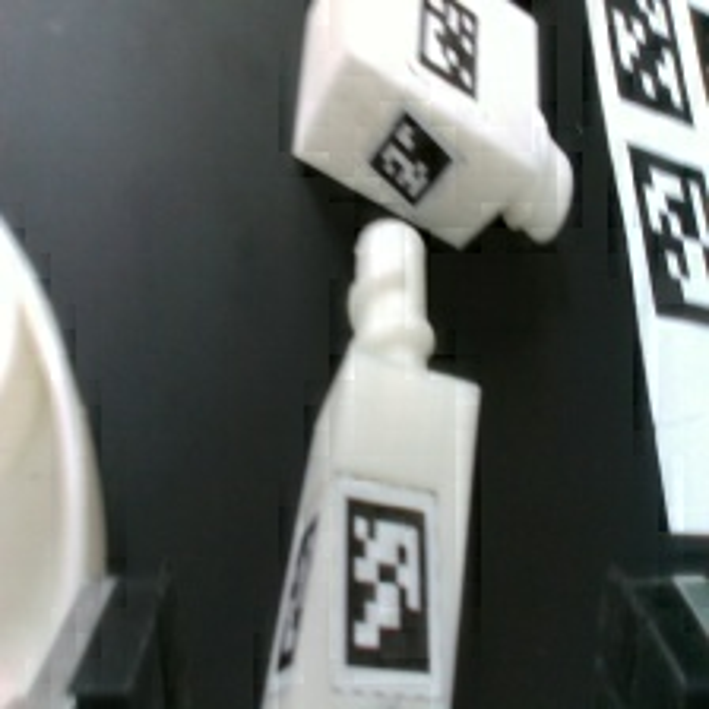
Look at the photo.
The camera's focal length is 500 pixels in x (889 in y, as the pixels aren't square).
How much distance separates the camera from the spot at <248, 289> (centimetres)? About 15.4 centimetres.
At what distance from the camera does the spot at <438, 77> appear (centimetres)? Roughly 15.2 centimetres.
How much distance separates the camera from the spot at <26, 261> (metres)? The depth is 0.134 metres.
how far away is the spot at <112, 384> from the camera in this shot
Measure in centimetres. 13.5 centimetres.
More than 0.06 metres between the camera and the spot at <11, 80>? Yes.
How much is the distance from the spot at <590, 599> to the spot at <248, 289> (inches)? Around 5.1 inches, point to point.
